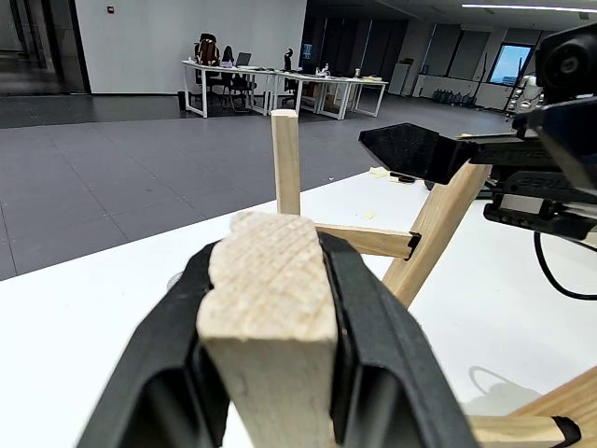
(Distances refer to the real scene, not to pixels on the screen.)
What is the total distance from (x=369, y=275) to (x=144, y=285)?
373 mm

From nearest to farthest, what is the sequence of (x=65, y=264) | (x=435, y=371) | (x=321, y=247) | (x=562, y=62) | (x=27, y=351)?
(x=435, y=371) → (x=321, y=247) → (x=562, y=62) → (x=27, y=351) → (x=65, y=264)

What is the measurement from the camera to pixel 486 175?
0.588ft

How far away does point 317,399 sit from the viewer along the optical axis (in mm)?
66

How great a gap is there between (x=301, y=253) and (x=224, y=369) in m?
0.031

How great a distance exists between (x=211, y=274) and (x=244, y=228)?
0.019 m

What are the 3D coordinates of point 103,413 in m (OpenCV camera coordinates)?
(-0.033, 0.030, 0.048)

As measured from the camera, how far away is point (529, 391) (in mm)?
296

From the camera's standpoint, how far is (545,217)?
147 mm

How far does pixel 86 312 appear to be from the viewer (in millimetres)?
320

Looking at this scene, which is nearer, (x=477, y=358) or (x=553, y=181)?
(x=553, y=181)

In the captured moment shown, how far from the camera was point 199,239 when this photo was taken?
46.4 cm

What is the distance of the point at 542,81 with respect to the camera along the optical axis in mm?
142

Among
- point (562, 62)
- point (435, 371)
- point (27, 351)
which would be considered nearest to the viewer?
point (435, 371)

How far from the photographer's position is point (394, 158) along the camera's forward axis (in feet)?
0.529

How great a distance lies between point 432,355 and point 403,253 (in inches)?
6.20

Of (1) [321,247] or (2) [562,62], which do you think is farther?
(2) [562,62]

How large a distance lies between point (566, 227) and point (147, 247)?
1.522 feet

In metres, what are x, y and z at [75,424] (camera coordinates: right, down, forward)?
(-0.179, 0.152, 0.226)

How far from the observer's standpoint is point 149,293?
0.354 metres

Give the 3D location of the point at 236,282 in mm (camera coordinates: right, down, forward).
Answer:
(-14, 11, 64)

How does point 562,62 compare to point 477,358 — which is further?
point 477,358

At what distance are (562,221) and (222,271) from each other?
0.169 m
